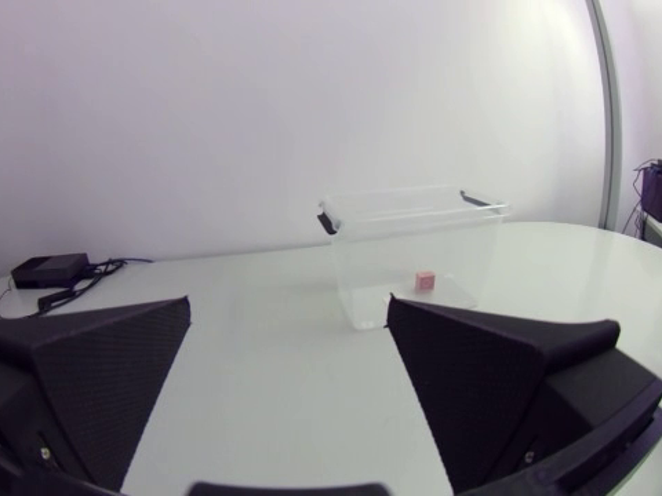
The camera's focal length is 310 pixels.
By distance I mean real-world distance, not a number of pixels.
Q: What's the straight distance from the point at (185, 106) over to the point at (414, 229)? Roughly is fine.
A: Approximately 597 mm.
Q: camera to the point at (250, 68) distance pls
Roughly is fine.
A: Approximately 631 mm.
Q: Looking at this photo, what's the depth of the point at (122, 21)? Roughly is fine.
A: Approximately 501 mm.
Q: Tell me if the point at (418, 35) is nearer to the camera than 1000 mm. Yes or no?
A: Yes.
